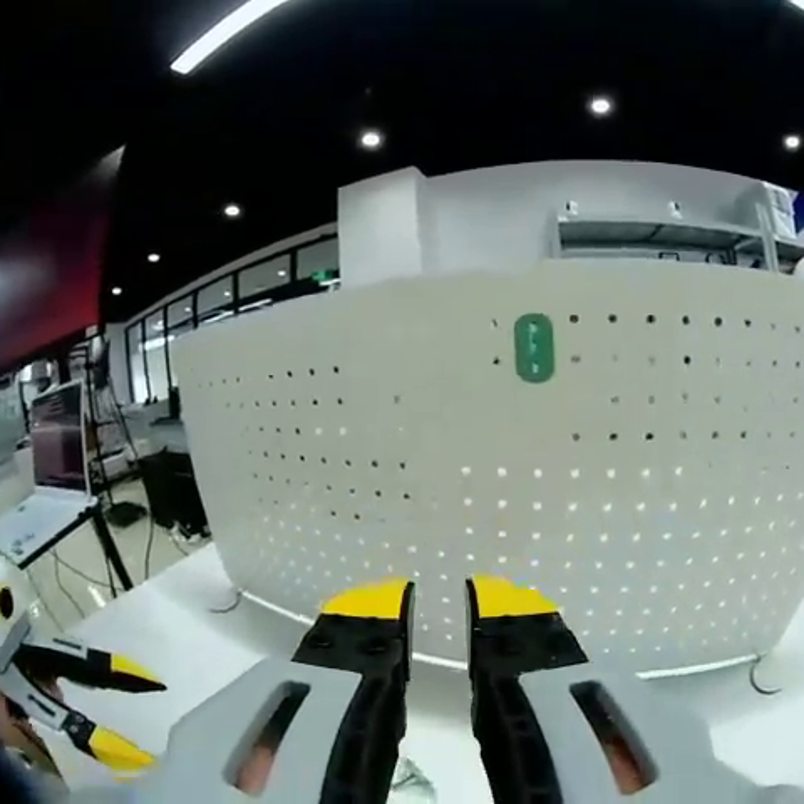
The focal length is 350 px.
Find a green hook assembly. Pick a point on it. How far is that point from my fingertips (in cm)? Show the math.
Where the fingertips would meet: pixel (468, 558), depth ≈ 12.8 cm
Green hook assembly: pixel (533, 347), depth ≈ 22.1 cm
Forward = object depth - fingertip depth = 22.1 - 12.8 = 9.3 cm
Right of the fingertips ≈ 5.0 cm
Down from the fingertips ≈ -9.8 cm
Straight-line distance = sqrt(forward^2 + right^2 + down^2) = sqrt(9.3^2 + 5.0^2 + (-9.8)^2) = 14.4 cm
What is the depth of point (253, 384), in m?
0.310
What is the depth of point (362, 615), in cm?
7.8
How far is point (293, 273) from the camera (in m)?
3.556
